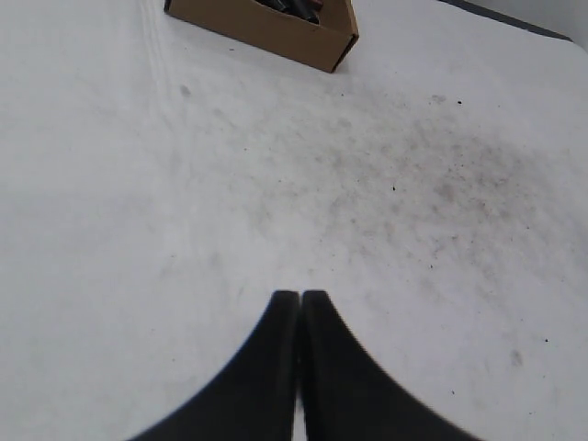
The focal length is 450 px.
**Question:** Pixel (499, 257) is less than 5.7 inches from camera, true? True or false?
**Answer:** false

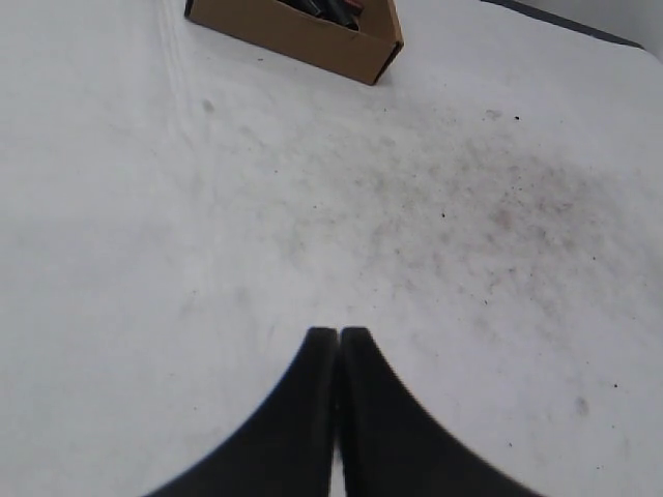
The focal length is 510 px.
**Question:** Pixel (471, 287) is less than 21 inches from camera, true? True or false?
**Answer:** true

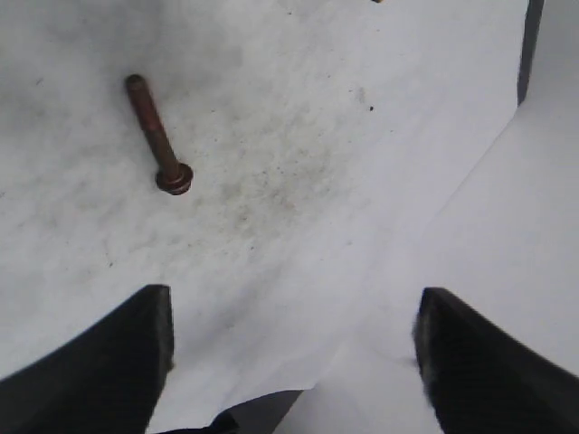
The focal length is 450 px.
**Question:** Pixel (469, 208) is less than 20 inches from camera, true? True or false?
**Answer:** false

